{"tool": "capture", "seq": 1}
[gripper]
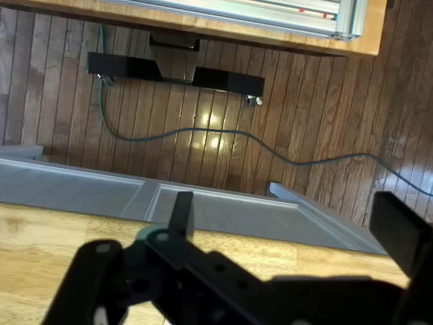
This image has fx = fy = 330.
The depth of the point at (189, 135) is 1.4 metres.
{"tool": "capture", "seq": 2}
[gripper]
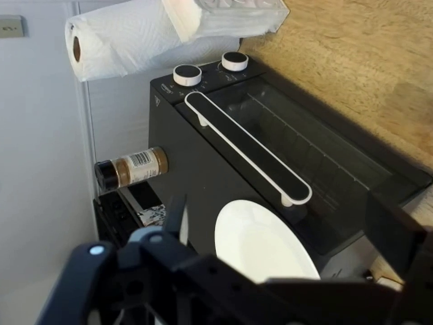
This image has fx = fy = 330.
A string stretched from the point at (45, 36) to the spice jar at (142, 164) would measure 1.2 metres.
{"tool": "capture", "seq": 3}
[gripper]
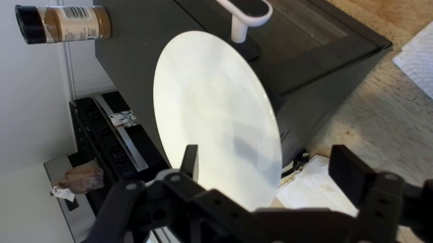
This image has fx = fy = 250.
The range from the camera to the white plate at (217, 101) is 0.2 metres.
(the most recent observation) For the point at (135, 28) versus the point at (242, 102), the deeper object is the point at (135, 28).
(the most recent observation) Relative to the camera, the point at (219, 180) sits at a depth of 0.2 metres.
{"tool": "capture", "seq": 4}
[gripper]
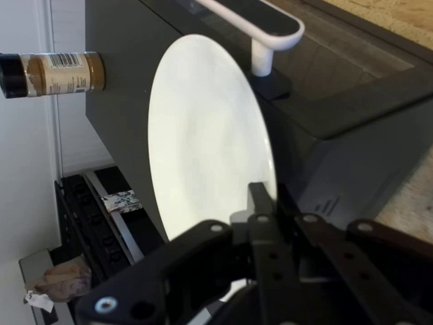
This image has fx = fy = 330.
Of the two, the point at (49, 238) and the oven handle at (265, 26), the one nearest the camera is the oven handle at (265, 26).
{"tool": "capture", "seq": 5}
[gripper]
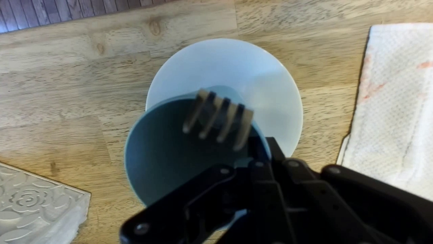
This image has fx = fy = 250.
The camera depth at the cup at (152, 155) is 0.2 metres.
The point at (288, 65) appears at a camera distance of 0.3 metres.
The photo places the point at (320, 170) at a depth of 0.3 metres.
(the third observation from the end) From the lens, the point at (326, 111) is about 0.3 metres away.
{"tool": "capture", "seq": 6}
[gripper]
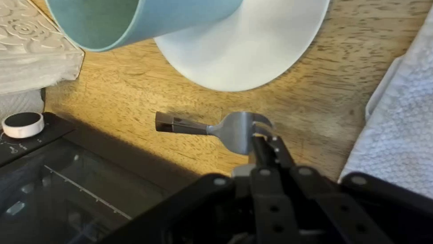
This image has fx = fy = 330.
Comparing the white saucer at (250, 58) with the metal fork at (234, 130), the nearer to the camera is the metal fork.
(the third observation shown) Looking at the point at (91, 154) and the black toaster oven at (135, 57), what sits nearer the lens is the black toaster oven at (135, 57).
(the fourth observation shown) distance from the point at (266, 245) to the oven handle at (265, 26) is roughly 0.1 metres
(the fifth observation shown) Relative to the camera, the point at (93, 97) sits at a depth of 0.3 metres.
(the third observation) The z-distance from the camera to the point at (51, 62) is 1.5 metres.
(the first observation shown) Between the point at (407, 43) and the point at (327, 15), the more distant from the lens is the point at (407, 43).
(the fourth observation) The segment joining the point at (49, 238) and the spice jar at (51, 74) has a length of 2.0 metres.
